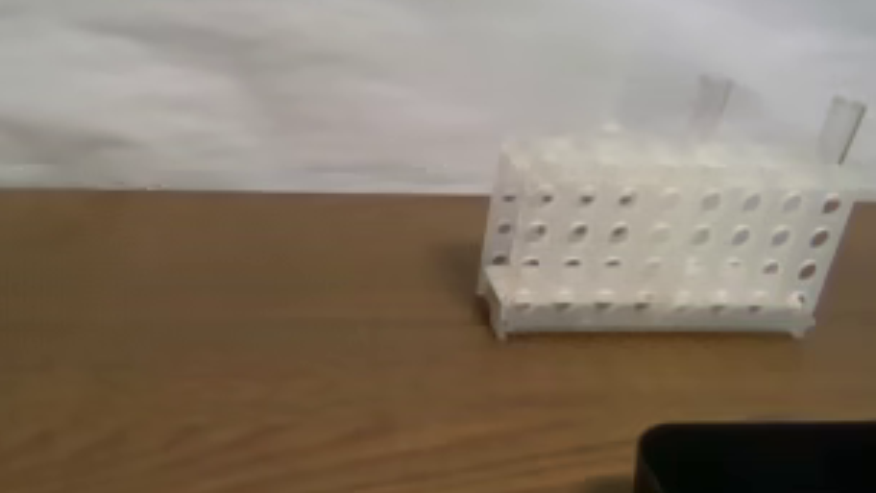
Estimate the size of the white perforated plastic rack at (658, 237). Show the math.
Physical size: about 18.6 cm
Edge pixels: (487, 235), (842, 232)
Size in pixels = sqrt((842 - 487)^2 + (235 - 232)^2) = 355 px
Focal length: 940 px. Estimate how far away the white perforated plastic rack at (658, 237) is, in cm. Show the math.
Depth = focal length * physical size / size in pixels = 940 * 18.6 / 355 = 49.3 cm
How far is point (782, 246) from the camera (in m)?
0.487
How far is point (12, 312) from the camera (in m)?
0.480
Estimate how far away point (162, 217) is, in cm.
58.8
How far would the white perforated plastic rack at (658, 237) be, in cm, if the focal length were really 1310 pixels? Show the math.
Depth = focal length * physical size / size in pixels = 1310 * 18.6 / 355 = 68.6 cm
